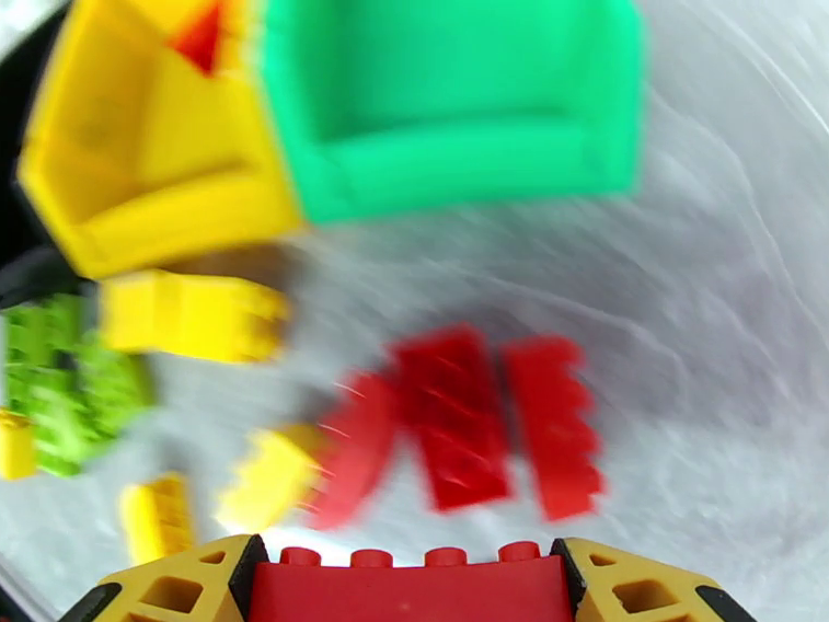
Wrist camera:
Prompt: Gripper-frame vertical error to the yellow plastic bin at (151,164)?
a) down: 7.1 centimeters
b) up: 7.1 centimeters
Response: b

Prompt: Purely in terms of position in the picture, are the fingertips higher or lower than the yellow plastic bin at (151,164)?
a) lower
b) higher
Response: a

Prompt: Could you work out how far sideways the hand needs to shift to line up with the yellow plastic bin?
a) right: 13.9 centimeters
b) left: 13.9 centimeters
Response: b

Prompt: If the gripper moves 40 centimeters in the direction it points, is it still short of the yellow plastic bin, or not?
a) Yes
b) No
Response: b

